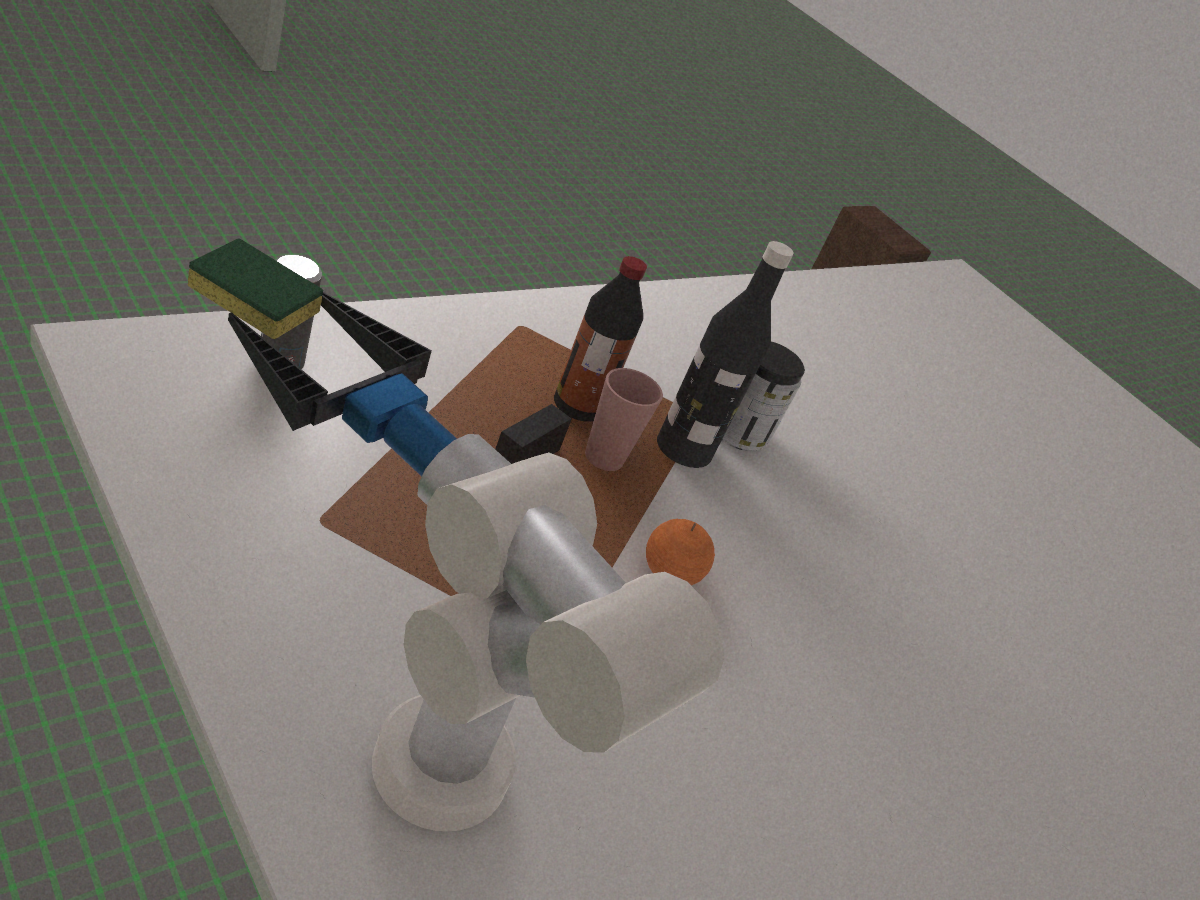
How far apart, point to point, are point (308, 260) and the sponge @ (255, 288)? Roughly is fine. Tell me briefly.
Approximately 0.3 metres.
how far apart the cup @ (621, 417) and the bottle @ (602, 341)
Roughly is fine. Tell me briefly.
I get 0.1 metres.
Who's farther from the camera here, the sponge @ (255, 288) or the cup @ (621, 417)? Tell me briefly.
Probably the cup.
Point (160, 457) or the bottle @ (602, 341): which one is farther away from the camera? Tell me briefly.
The bottle @ (602, 341) is farther.
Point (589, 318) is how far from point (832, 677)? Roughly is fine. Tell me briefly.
Around 0.5 metres.
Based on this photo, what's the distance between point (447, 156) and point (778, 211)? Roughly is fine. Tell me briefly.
I get 1.3 metres.
